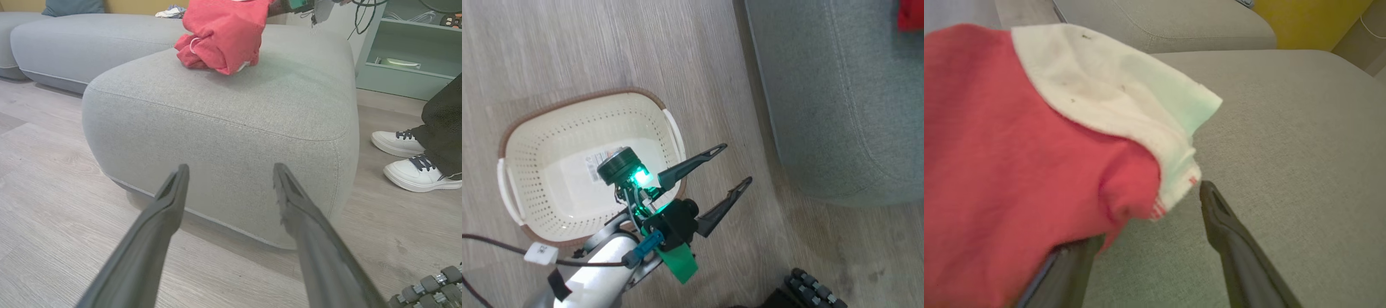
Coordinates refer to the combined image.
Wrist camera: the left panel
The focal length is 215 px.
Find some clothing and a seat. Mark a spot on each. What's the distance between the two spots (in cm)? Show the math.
Clothing: pixel (221, 32), depth ≈ 31.8 cm
Seat: pixel (230, 111), depth ≈ 33.2 cm
Gap in the image plane ≈ 11.7 cm
Depth gap = 33.2 − 31.8 = 1.4 cm
Total distance = √(gap in the image plane² + depth gap²) = √(11.7² + 1.4²) = 11.8 cm
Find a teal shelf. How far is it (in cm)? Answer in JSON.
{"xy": [403, 80], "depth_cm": 133.6}
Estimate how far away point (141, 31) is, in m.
0.866
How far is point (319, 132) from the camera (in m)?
0.308
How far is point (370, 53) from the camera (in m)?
1.412
